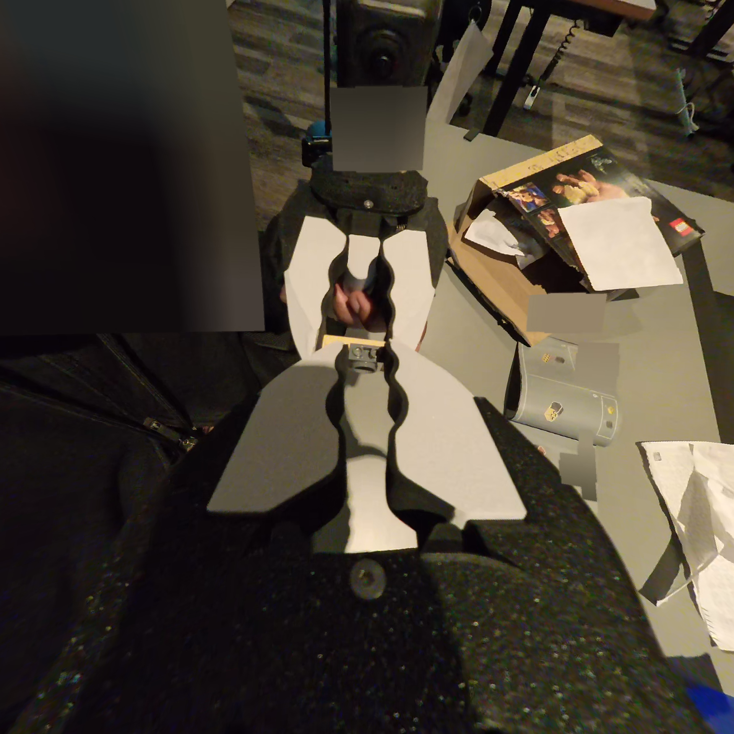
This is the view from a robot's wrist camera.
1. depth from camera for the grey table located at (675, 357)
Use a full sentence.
The camera sees the grey table located at (675, 357) at a depth of 49 centimeters.
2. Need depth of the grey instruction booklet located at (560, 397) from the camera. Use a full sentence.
The depth of the grey instruction booklet located at (560, 397) is 40 centimeters.
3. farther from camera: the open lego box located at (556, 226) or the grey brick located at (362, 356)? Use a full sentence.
In this photo, of the open lego box located at (556, 226) and the grey brick located at (362, 356), the more distant one is the open lego box.
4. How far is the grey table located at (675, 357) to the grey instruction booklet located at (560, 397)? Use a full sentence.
The distance separating the grey table located at (675, 357) and the grey instruction booklet located at (560, 397) is roughly 26 centimeters.
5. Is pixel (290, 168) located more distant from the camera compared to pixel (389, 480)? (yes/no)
yes
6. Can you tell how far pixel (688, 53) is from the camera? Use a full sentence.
Pixel (688, 53) sits 275 centimeters from the camera.
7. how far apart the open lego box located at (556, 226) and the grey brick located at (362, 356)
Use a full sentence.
The actual distance between the open lego box located at (556, 226) and the grey brick located at (362, 356) is close to 48 centimeters.
